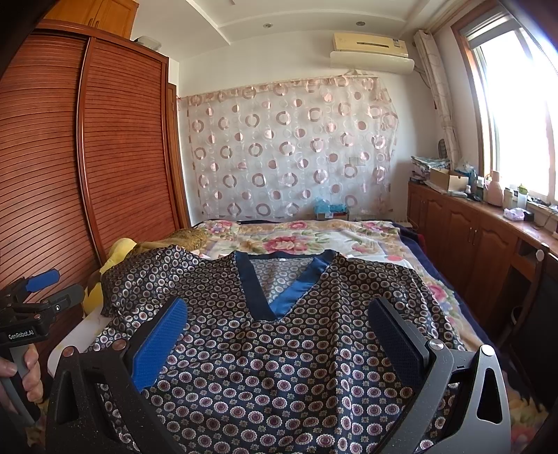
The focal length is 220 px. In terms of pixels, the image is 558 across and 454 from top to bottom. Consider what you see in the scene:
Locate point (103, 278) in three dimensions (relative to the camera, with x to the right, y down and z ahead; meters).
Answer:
(-0.374, 0.088, 0.348)

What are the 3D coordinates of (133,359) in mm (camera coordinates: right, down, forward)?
(-51, 44, 55)

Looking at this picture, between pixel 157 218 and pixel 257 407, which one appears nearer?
pixel 257 407

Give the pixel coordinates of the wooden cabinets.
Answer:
[471, 238]

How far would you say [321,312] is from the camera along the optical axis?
30.9 cm

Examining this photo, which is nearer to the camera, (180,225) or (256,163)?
(180,225)

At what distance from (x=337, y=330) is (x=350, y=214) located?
198.0 cm

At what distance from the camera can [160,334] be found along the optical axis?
7.9 cm

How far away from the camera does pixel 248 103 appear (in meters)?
1.86

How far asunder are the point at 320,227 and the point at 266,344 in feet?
4.09

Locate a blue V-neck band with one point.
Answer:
(279, 290)

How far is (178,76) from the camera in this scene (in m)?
1.80

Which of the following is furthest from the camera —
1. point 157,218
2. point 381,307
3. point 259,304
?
point 157,218

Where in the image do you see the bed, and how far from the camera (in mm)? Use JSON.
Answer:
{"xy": [349, 241], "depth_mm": 1209}

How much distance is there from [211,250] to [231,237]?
22.7 cm

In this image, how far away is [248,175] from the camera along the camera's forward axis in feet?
6.98

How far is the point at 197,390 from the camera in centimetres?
18.7

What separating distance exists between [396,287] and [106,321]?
53.8cm

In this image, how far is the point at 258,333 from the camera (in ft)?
0.89

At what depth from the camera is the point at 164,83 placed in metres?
1.04
